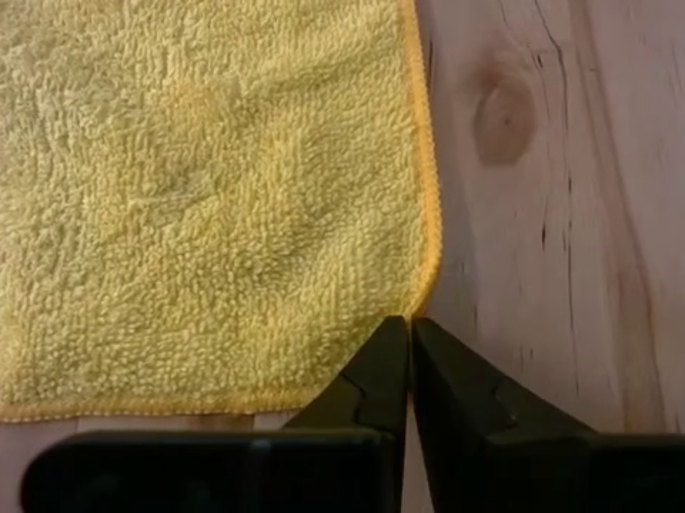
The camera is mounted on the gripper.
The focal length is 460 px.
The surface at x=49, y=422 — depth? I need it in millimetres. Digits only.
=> 118
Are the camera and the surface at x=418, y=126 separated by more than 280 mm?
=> no
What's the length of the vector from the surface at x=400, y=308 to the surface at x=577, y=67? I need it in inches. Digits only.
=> 3.4
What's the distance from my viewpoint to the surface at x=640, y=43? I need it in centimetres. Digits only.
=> 12.8
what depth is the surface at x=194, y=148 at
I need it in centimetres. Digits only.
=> 13.0
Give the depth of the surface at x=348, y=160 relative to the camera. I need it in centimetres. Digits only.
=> 12.6
